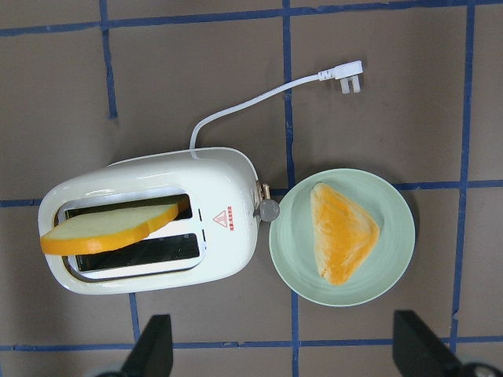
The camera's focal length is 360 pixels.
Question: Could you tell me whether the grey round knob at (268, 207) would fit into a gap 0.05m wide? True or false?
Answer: true

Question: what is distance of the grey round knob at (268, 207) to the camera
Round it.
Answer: 0.38m

